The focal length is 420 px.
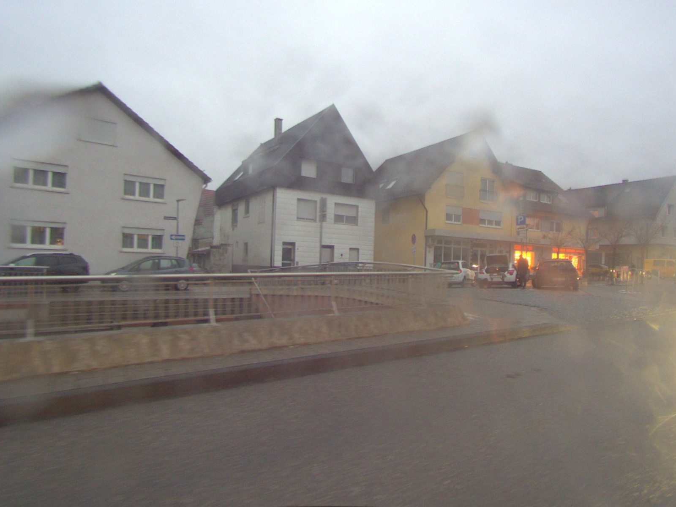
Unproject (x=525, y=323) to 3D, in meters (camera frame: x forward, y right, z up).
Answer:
(8.21, 3.68, -1.31)

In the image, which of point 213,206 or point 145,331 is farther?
point 213,206

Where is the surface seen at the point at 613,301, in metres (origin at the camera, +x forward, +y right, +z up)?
(12.42, 8.14, -1.38)

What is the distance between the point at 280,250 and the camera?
29001mm

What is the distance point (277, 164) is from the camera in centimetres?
2865

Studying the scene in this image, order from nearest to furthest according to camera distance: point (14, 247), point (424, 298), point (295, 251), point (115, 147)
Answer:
point (424, 298) < point (14, 247) < point (115, 147) < point (295, 251)

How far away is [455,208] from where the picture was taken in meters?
36.3

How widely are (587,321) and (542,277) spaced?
1099cm

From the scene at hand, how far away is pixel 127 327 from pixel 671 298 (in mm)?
17792

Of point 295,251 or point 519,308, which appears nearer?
point 519,308

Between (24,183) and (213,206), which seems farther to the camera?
(213,206)

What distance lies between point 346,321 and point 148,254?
16.0 metres

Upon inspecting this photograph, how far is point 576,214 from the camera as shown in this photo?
45292 mm

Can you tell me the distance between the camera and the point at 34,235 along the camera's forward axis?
794 inches

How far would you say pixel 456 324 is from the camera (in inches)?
308

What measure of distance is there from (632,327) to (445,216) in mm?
27426

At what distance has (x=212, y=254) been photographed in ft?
115

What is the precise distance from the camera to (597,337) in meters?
7.63

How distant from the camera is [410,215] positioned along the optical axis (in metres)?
35.5

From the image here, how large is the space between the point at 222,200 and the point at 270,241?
11.8m

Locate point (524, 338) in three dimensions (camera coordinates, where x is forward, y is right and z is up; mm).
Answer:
(7427, 3296, -1451)

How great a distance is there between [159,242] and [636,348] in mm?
22701

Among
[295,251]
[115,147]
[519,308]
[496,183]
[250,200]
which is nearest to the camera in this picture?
[519,308]
